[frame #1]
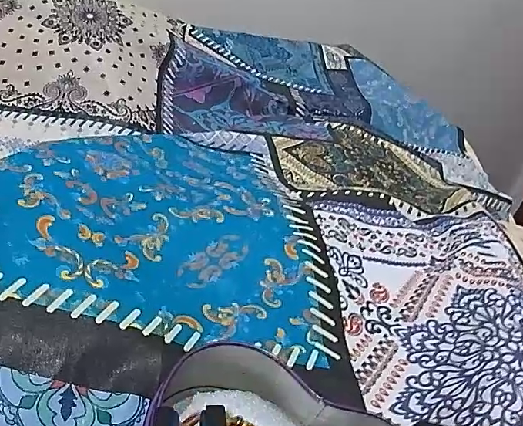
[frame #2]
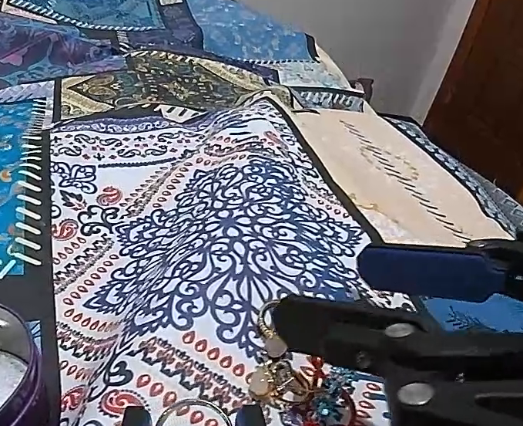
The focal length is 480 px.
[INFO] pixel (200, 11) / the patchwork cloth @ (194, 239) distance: 65.4 centimetres
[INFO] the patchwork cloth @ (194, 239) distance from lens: 20.2 centimetres
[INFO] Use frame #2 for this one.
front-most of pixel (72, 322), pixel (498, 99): pixel (72, 322)
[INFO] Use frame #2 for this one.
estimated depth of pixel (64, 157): 27.2 centimetres
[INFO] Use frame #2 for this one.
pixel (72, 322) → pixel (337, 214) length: 14.3 centimetres
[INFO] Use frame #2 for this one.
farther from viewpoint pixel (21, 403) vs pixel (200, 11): pixel (200, 11)
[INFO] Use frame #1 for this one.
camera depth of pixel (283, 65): 76.9 centimetres
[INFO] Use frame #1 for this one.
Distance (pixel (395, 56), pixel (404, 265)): 150.0 centimetres
